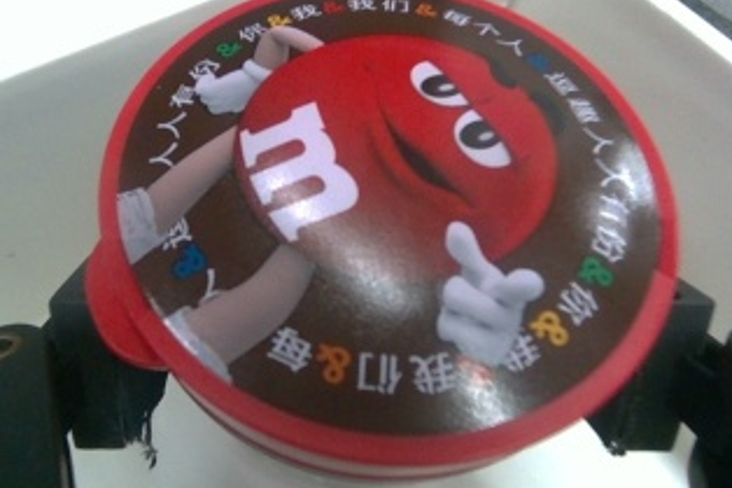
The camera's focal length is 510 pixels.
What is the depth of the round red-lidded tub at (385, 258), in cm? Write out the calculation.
Actual size: about 5.5 cm
Edges: (100, 188), (675, 272)
Apparent size = sqrt((675 - 100)^2 + (272 - 188)^2) = 581 px
Depth = focal length * actual size / apparent size = 510 * 5.5 / 581 = 4.8 cm
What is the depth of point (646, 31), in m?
0.098
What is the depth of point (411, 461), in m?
0.038
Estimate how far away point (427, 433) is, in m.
0.039
